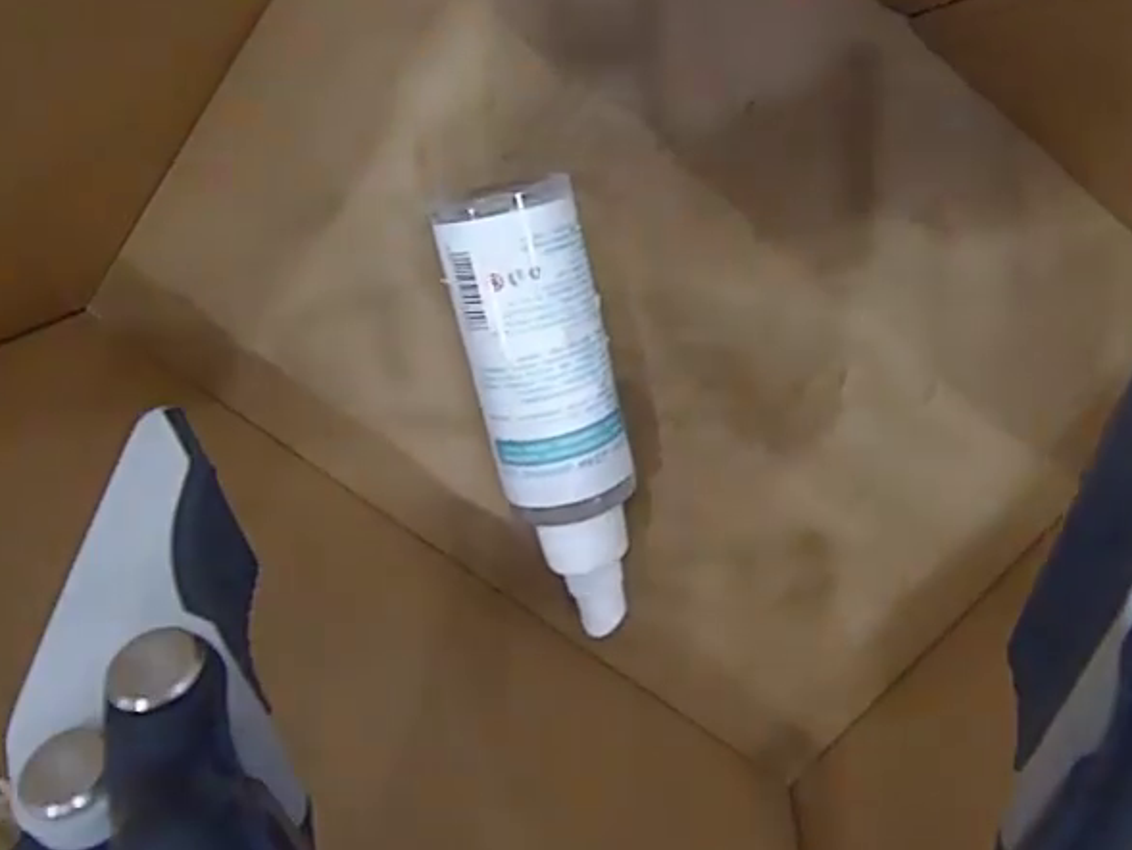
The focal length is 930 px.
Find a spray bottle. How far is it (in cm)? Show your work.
Position in the image: (529, 374)
Edge pixels: (484, 430), (620, 396)
Size in the image = sqrt((620 - 484)^2 + (430 - 396)^2) = 140 px
Real size: about 3.9 cm
Depth = focal length * real size / size in the image = 930 * 3.9 / 140 = 25.9 cm
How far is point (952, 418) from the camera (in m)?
0.299
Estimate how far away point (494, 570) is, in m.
0.306
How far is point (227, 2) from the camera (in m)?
0.233
